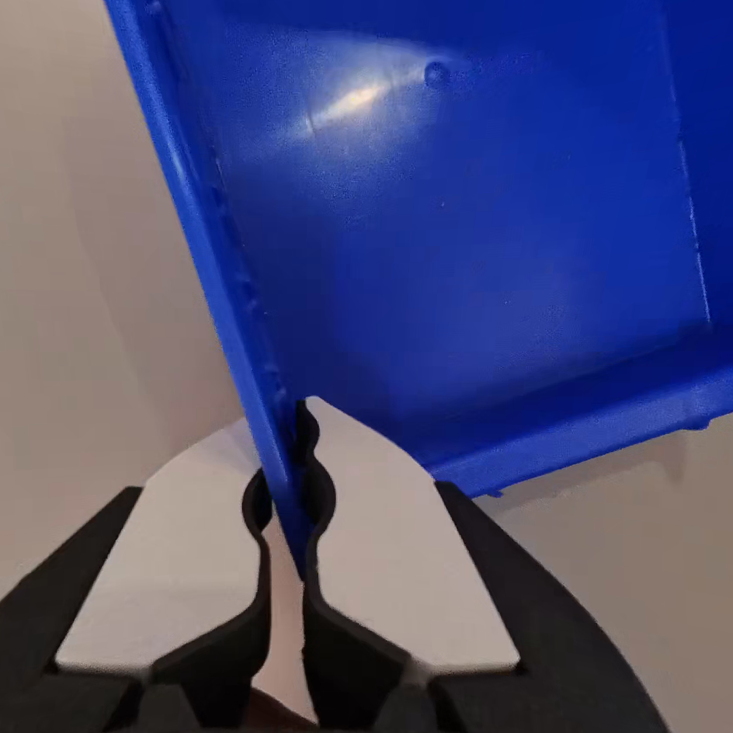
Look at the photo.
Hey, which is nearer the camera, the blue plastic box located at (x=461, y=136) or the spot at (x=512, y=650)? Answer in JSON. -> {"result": "spot at (x=512, y=650)"}
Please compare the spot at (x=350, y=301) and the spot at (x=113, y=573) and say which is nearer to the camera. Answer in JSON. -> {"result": "spot at (x=113, y=573)"}
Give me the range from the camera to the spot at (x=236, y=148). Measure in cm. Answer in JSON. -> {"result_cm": 19.3}
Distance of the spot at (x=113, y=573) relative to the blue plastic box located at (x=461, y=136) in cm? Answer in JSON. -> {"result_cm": 20.4}
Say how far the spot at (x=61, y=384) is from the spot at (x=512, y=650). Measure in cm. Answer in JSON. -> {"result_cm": 24.1}
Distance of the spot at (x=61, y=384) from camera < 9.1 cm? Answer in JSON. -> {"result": false}
